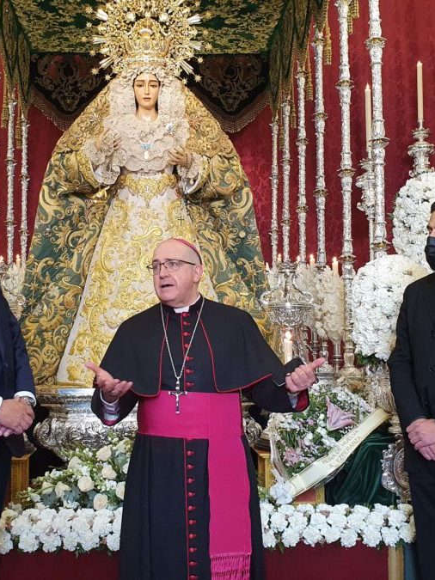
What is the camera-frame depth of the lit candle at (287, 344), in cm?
460.5
